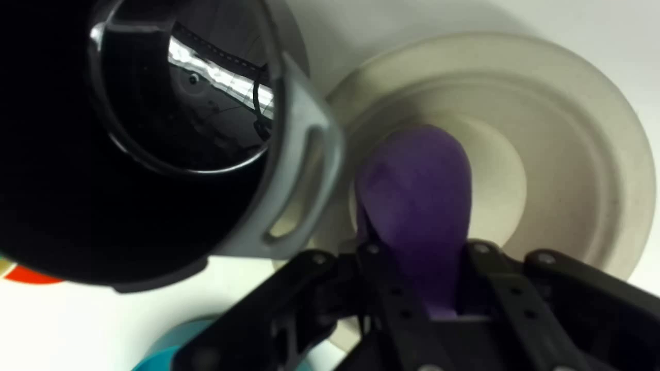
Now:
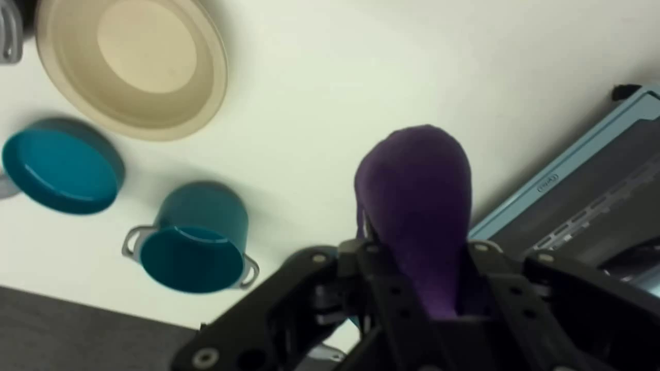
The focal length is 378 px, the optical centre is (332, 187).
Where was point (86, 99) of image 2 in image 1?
hidden
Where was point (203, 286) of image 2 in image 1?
out of view
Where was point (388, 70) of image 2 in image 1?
out of view
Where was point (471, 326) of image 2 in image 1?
on the gripper
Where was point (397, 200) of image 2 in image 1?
moved
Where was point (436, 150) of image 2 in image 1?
moved
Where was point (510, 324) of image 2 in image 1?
on the gripper
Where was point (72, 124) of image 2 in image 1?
hidden
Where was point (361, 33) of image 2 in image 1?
out of view
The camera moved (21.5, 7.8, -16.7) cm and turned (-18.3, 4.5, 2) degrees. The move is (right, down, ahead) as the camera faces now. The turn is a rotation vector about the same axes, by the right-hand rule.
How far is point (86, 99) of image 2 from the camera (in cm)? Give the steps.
In image 1: hidden, so can't triangulate
Depth by eye ≈ 35.2 cm
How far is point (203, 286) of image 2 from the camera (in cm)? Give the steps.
In image 1: out of view, so can't triangulate
Depth by eye ≈ 44.8 cm
